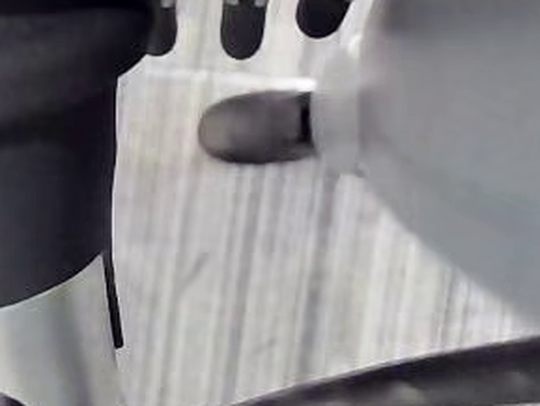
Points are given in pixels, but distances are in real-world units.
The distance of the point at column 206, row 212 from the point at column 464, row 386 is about 498 mm.
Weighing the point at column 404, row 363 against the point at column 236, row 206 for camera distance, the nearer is the point at column 404, row 363.
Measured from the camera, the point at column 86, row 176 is 62 mm away.
